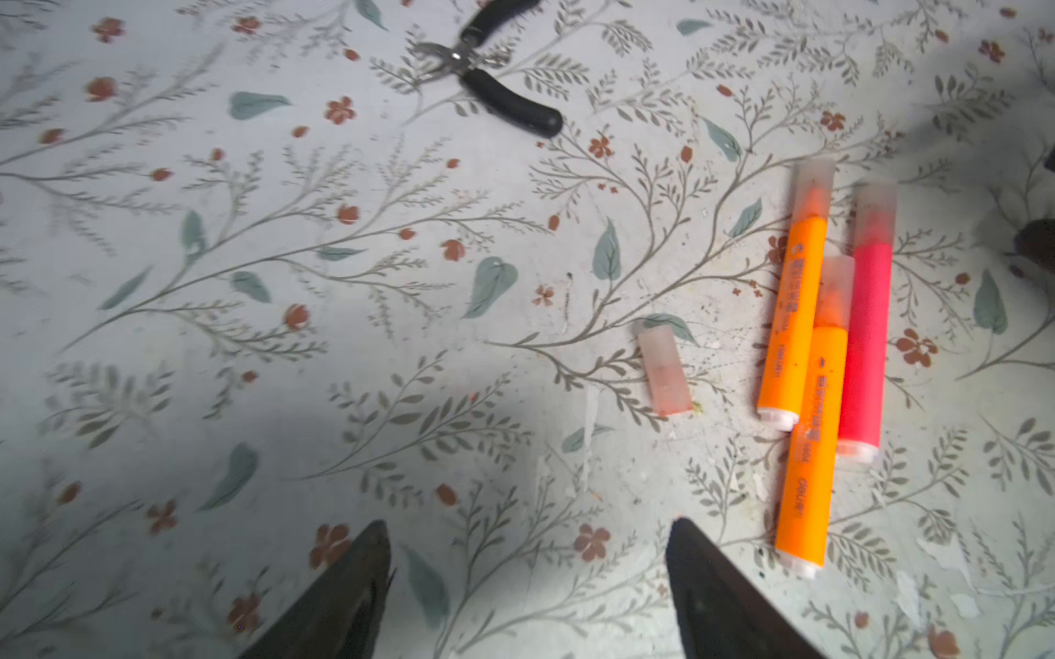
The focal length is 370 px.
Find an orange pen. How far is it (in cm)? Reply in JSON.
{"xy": [815, 437], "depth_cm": 15.4}
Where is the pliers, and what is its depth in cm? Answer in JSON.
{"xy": [536, 117], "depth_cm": 19.3}
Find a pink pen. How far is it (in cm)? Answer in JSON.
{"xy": [877, 200], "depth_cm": 19.5}
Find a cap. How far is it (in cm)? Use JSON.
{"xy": [837, 268], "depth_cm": 18.0}
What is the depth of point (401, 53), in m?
0.21
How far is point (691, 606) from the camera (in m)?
0.08
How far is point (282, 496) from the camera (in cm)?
15.2
